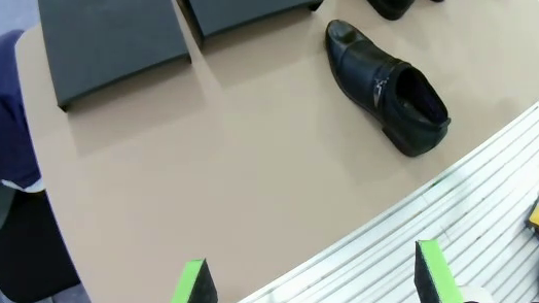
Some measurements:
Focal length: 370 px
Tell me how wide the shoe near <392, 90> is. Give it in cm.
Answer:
10.0 cm
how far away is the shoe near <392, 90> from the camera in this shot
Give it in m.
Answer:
0.543 m
